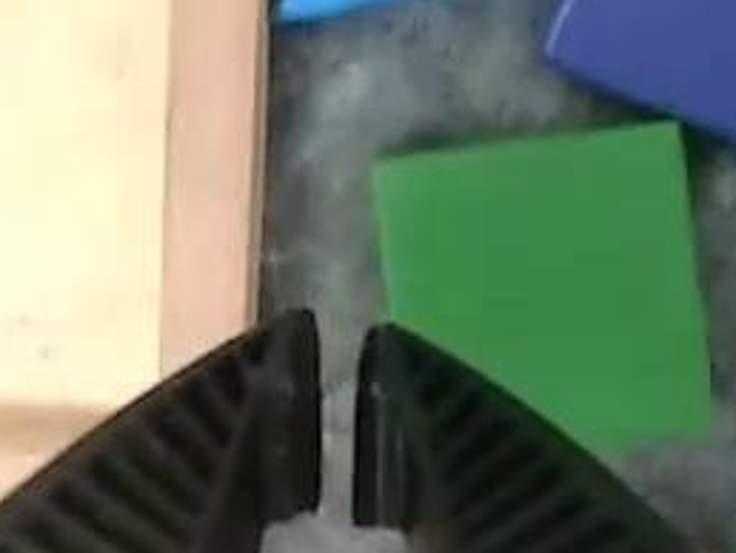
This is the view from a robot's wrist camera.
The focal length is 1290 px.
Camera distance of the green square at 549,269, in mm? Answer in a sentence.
The estimated depth of the green square at 549,269 from the camera is 143 mm.
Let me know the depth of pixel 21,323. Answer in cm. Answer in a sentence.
Seen from the camera, pixel 21,323 lies at a depth of 15.0 cm.
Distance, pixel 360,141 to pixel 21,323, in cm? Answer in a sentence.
distance from pixel 360,141 to pixel 21,323 is roughly 4.4 cm
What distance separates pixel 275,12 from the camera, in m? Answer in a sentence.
The distance between the lens and pixel 275,12 is 0.140 m.
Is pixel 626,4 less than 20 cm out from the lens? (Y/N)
Y
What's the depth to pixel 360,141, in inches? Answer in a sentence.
In camera coordinates, pixel 360,141 has a depth of 5.9 in.
